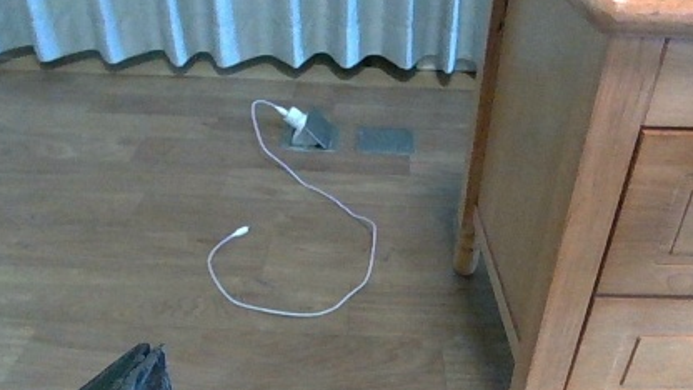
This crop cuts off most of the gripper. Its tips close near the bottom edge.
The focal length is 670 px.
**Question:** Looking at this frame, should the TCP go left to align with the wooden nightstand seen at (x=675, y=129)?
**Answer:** No

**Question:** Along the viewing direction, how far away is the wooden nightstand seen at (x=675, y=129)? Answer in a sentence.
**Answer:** The wooden nightstand seen at (x=675, y=129) appears at a camera distance of 47.2 centimetres.

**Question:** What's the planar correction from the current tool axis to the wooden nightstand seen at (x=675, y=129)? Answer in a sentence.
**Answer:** The in-plane displacement from the gripper axis to the wooden nightstand seen at (x=675, y=129) amounts to 21.3 centimetres to the right and 10.0 centimetres down.

